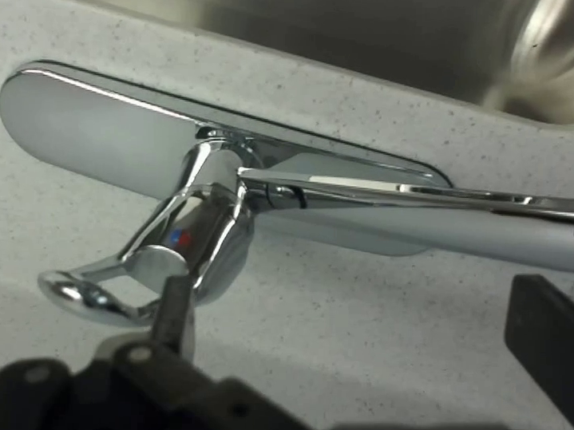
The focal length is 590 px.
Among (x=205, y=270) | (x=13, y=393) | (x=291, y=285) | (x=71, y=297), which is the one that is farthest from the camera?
(x=291, y=285)

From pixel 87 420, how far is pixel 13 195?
0.913 feet

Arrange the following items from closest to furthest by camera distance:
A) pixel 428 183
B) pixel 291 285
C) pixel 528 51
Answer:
pixel 428 183, pixel 291 285, pixel 528 51

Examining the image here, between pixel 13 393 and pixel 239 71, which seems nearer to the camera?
pixel 13 393

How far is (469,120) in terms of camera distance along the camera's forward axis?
0.998ft

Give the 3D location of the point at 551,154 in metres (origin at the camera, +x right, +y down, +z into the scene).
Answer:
(0.133, -0.031, 0.311)

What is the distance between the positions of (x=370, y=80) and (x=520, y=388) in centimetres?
24.3

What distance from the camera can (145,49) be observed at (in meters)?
0.292

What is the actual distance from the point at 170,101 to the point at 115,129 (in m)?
0.033

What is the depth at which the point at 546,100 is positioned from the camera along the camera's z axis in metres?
0.386

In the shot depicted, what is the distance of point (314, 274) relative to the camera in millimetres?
367

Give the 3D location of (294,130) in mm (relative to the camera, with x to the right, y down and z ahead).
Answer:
(4, -45, 312)

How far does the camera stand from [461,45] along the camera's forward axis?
0.412 metres

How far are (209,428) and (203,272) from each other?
146mm

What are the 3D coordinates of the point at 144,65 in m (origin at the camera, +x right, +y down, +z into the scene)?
(-0.074, -0.077, 0.298)

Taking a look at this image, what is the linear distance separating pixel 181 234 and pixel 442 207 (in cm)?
10.0

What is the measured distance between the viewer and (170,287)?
14.4 cm

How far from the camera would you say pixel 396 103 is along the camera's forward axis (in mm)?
301

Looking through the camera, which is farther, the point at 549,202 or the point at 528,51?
the point at 528,51

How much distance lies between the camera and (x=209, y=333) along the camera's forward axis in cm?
39.9

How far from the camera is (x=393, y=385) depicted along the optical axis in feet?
1.348

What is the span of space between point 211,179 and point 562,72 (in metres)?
0.252

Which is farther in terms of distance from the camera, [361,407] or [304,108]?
[361,407]
